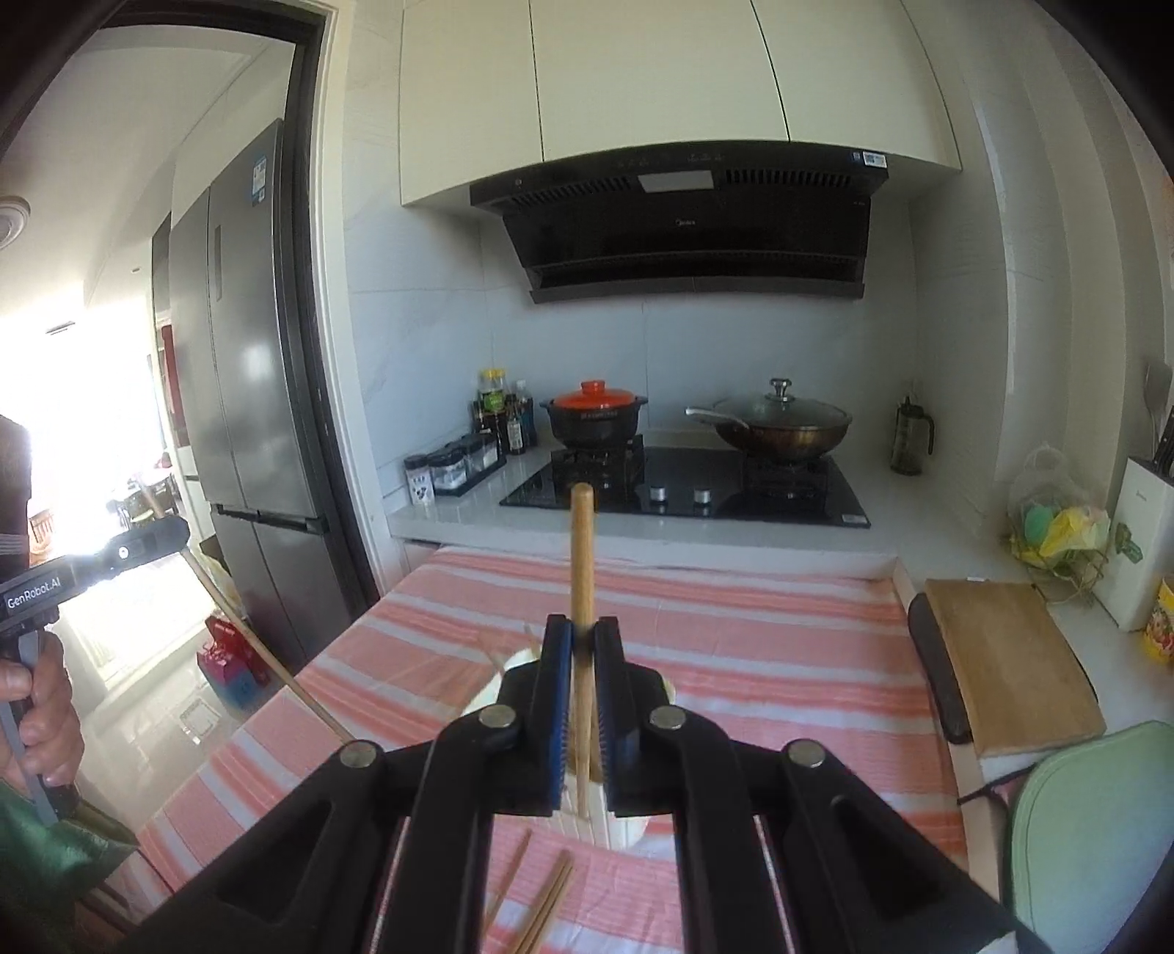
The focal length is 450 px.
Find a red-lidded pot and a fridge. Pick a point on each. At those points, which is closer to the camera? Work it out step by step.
Red-lidded pot: pixel (596, 415), depth ≈ 95.7 cm
Fridge: pixel (234, 319), depth ≈ 84.3 cm
Comparison: 84.3 < 95.7
Closer to the camera: fridge
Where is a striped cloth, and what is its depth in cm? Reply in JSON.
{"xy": [780, 660], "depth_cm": 52.1}
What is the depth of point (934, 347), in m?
0.788
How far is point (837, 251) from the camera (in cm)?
79.5
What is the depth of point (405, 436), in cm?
99.5
